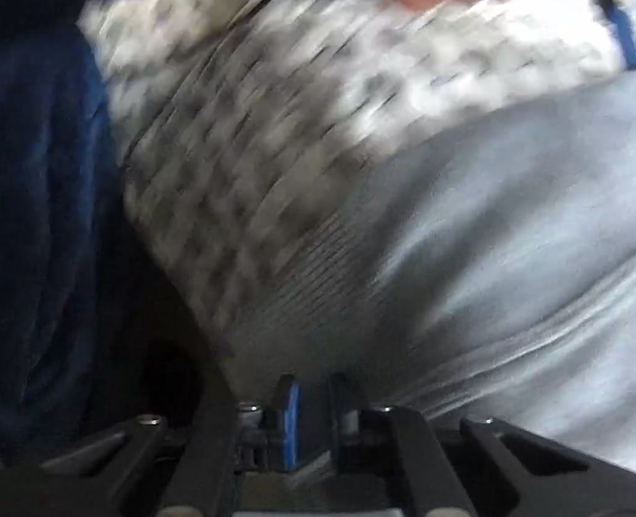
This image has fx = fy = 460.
Checking: how far is the spot at pixel (616,359) from my camera right now? (in m) Answer: Roughly 0.119 m from the viewpoint.
Is distance camera to the spot at pixel (619,60) smaller than 0.3 m? Answer: Yes.
Looking at this photo, what's the depth of the spot at pixel (397,79)? (in m) Answer: Maybe 0.178 m.
